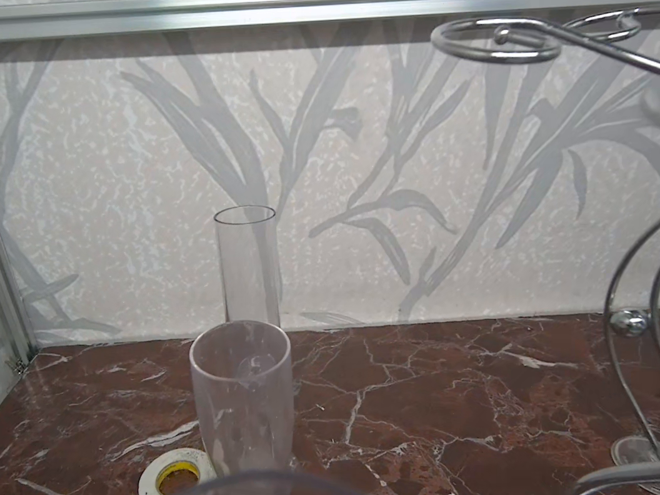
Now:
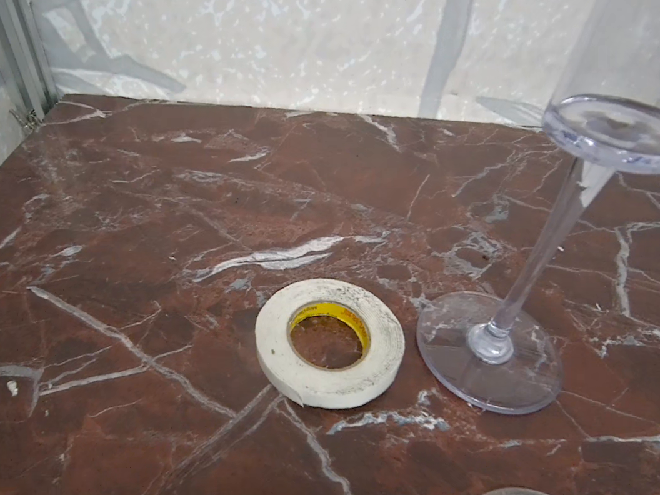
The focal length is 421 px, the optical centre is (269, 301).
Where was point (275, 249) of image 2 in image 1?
[161, 433]
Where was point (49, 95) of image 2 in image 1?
[31, 346]
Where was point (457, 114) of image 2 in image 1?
[292, 324]
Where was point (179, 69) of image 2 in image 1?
[116, 321]
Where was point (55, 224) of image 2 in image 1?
[33, 438]
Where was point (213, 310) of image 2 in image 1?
[120, 476]
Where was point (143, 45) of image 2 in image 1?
[92, 311]
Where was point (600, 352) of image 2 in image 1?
[325, 466]
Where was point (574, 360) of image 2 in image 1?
[310, 473]
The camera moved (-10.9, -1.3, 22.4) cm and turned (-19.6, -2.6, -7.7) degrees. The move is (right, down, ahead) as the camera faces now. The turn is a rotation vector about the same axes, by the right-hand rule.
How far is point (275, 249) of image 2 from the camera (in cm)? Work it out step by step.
In image 1: (161, 433)
Lens distortion: small, but non-square pixels can throw off triangulation
Depth by eye ≈ 26.6 cm
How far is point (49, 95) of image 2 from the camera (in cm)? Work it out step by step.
In image 1: (31, 346)
Lens distortion: small, but non-square pixels can throw off triangulation
Depth by eye ≈ 42.3 cm
